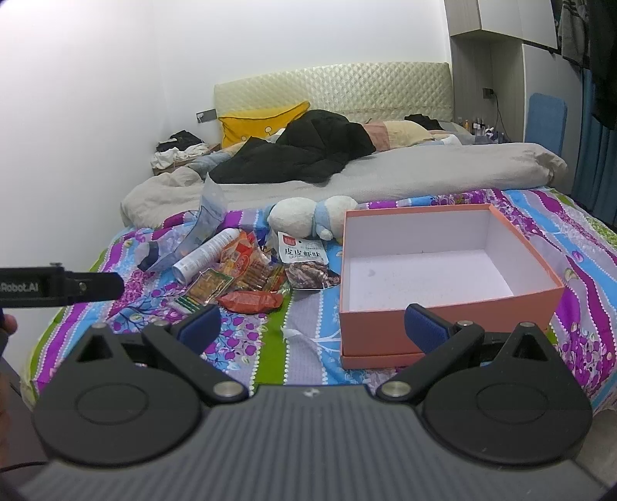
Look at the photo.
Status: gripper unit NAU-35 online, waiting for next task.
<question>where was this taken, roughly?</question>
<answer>A bedroom, at the foot of a bed</answer>
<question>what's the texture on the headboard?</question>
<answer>It has a quilted, diamond-like padded texture.</answer>
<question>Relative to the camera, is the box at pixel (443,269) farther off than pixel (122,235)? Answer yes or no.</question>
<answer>No</answer>
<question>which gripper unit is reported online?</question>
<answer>Gripper unit NAU-35 is reported online.</answer>
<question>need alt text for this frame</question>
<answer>Robot arms face a bed holding an open pink box, a plush toy and a pile of packaged items.</answer>
